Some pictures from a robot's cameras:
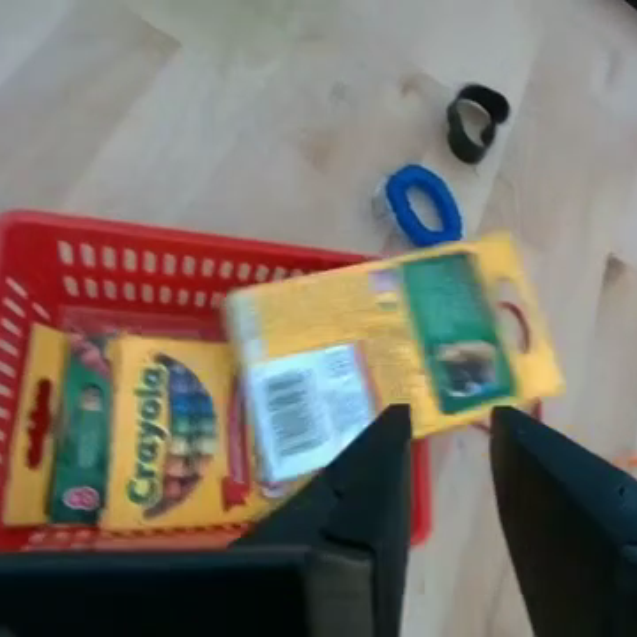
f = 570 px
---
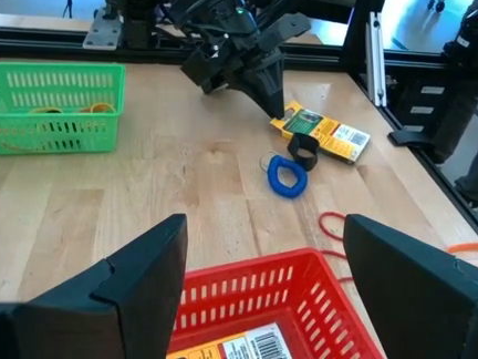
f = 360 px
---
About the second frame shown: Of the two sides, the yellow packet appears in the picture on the right.
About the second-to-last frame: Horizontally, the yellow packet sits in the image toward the left.
